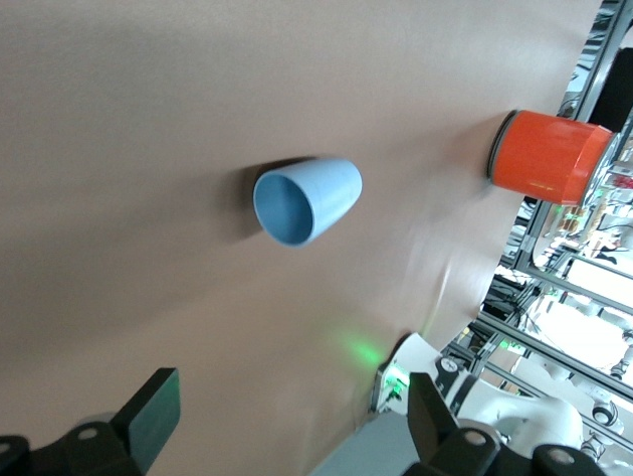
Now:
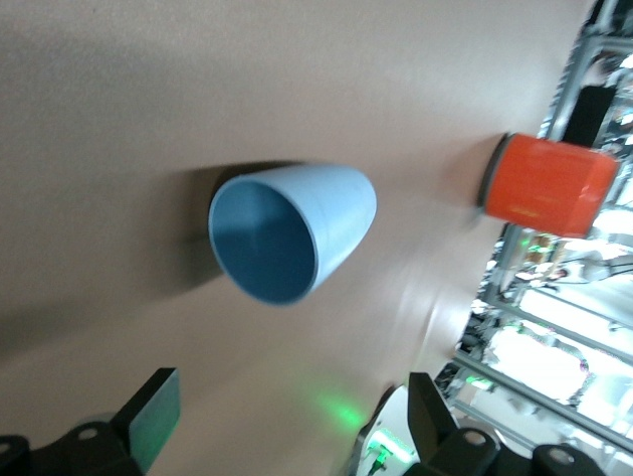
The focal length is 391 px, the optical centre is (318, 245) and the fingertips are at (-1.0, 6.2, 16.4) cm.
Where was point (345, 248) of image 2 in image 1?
[333, 213]
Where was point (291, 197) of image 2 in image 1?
[299, 184]
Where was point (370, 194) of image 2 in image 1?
[355, 177]
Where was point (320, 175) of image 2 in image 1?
[319, 168]
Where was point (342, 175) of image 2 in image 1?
[334, 166]
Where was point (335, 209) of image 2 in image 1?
[326, 189]
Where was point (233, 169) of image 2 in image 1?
[268, 164]
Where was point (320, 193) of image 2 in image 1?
[317, 180]
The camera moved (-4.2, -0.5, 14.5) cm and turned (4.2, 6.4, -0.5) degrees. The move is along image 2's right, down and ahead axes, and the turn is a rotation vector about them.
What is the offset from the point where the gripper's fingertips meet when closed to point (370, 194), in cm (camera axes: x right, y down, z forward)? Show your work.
Same point in image 1: (355, 177)
Lens distortion: small
With the camera's turn undone = (355, 177) rotated by (-4.2, -6.4, 0.5) degrees = (312, 207)
Shift in x = 312 - 370 = -58 px
Pixels from centre = 312 - 318 = -6 px
Depth = (focal length * move right - pixels from centre * move ahead) / shift = (391 * (-4.2) - (-6) * 14.5) / (-58) = (-1642.2 - (-87)) / (-58) = -1555.2 / (-58) = 26.8 cm
Right of the camera = (x - centre x) * depth / focal length = (370 - 318) * 26.8 / 391 = 3.6 cm
Down from the camera = (y - centre y) * depth / focal length = (194 - 245) * 26.8 / 391 = -3.5 cm
Offset = (right, down, depth) - fingertips = (3.6, -3.5, 26.8) - (-1.0, 6.2, 16.4) = (4.6, -9.7, 10.4) cm
Would closing now pinch that exact spot? no
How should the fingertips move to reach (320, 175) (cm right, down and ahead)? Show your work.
Same point in image 1: (319, 168)
Lens distortion: small
With the camera's turn undone = (319, 168) rotated by (-4.2, -6.4, 0.5) degrees = (276, 197)
Shift in x = 276 - 320 = -44 px
Pixels from centre = 276 - 318 = -42 px
Depth = (focal length * move right - pixels from centre * move ahead) / shift = (391 * (-4.2) - (-42) * 14.5) / (-44) = (-1642.2 - (-609)) / (-44) = -1033.2 / (-44) = 23.5 cm
Right of the camera = (x - centre x) * depth / focal length = (320 - 318) * 23.5 / 391 = 0.1 cm
Down from the camera = (y - centre y) * depth / focal length = (175 - 245) * 23.5 / 391 = -4.2 cm
Offset = (right, down, depth) - fingertips = (0.1, -4.2, 23.5) - (-1.0, 6.2, 16.4) = (1.1, -10.4, 7.1) cm
Would closing now pinch that exact spot? no
